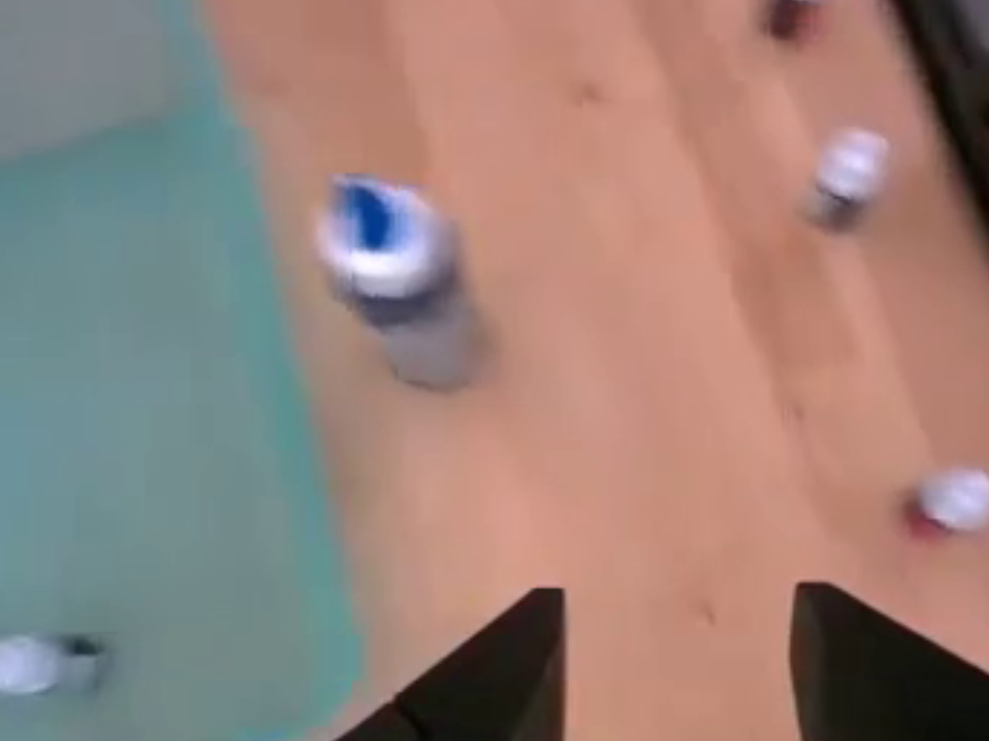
Question: Rotate the picture 90 degrees clockwise: which edge, top or bottom, is the white cap at [854, 160] now closer to?
Answer: bottom

Question: Would turning the camera left reduce the error in centring the white cap at [854, 160]?
Answer: no

